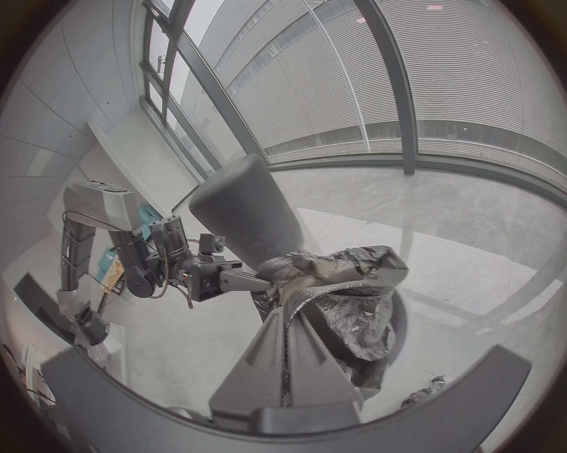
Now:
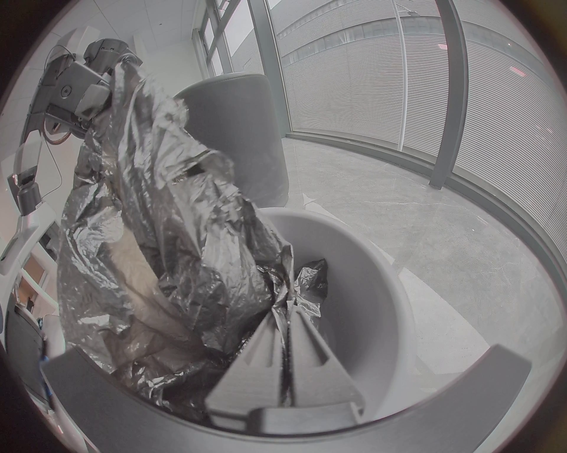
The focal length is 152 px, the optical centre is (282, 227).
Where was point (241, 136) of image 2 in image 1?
[263, 213]
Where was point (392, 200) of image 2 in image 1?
[380, 205]
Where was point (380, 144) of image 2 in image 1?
[351, 152]
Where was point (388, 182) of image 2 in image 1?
[371, 188]
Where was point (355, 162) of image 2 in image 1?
[338, 178]
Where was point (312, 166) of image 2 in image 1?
[306, 196]
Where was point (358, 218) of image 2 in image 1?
[362, 232]
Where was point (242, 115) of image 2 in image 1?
[258, 198]
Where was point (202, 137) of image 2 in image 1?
[235, 225]
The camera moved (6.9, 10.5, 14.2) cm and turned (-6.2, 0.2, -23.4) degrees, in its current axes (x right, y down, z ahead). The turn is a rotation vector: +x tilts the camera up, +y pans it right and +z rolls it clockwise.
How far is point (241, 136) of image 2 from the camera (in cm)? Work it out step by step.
Same point in image 1: (263, 213)
Lens distortion: too large to triangulate
Depth by eye ≈ 32.8 cm
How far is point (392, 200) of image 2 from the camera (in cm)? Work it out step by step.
Same point in image 1: (380, 205)
Lens distortion: too large to triangulate
Depth by eye ≈ 43.1 cm
